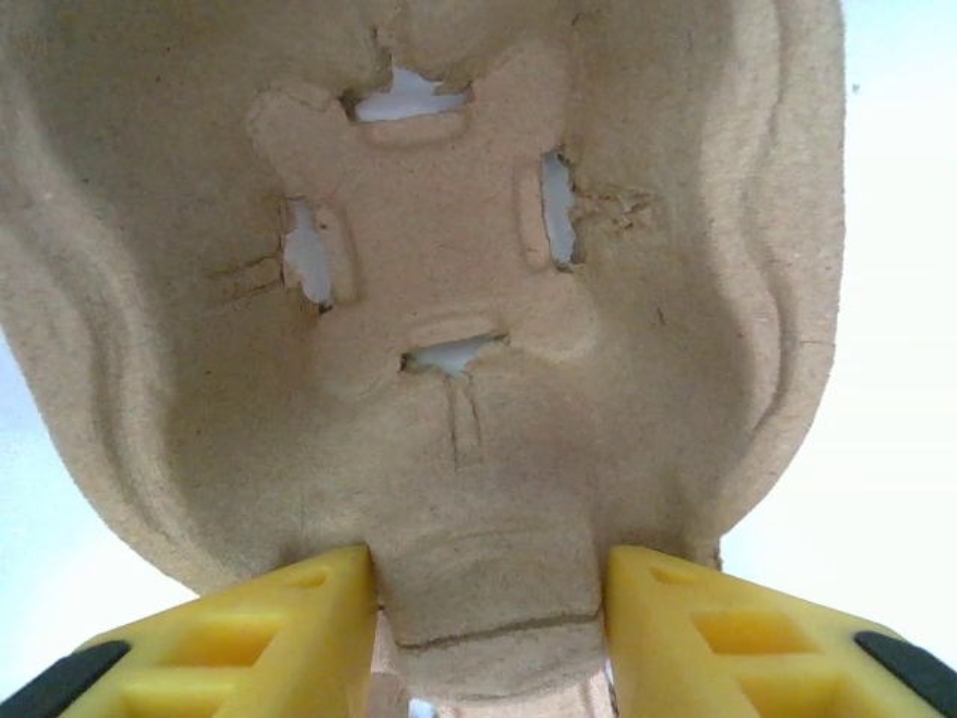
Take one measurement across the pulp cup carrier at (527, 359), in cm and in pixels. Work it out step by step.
Physical size ≈ 10.5 cm
Endpoints: (17, 359), (832, 359)
Apparent size = 832 − 17 = 815 px
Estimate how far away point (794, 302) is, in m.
0.076
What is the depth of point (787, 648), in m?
0.066
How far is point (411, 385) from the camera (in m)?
0.109
